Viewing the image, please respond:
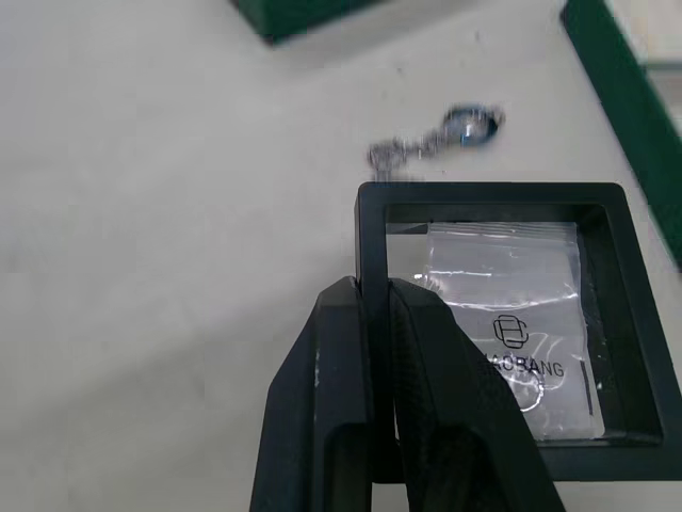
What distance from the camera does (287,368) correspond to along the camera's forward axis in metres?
0.070

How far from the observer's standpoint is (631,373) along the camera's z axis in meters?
0.091

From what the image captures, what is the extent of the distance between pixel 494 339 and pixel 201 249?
105 millimetres

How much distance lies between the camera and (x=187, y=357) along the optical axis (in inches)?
5.31

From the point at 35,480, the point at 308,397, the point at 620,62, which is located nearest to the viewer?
the point at 308,397

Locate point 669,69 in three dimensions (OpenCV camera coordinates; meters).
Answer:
(0.146, -0.083, 0.179)

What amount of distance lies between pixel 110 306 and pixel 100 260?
19mm

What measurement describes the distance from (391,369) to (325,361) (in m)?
0.025

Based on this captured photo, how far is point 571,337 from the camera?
9.9 centimetres

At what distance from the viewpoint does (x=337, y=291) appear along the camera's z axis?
89mm

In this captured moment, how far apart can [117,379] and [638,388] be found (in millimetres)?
142

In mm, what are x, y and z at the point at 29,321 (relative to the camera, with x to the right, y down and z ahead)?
(-104, 21, 138)

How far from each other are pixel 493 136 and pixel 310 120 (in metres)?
0.081

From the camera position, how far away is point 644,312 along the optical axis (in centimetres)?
9.3

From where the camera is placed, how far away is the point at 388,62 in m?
0.200

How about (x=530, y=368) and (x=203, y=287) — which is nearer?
(x=530, y=368)

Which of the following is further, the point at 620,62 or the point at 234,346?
the point at 620,62

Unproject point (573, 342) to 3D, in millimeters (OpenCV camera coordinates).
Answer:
(57, 20, 99)

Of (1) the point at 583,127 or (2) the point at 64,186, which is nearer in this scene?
(2) the point at 64,186

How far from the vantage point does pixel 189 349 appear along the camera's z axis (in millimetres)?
136

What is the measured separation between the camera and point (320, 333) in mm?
72

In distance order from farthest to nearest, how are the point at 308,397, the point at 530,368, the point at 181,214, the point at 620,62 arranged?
the point at 620,62, the point at 181,214, the point at 530,368, the point at 308,397

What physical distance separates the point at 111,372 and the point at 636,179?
215 mm
